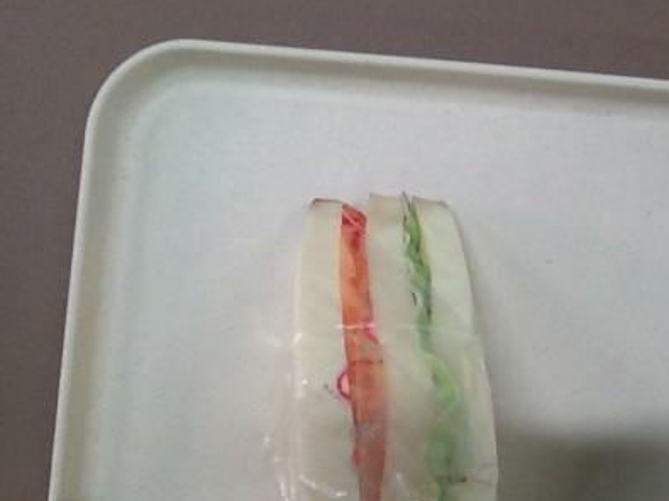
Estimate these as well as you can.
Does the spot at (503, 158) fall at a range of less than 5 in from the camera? No
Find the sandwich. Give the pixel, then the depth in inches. (385, 459), 5 in
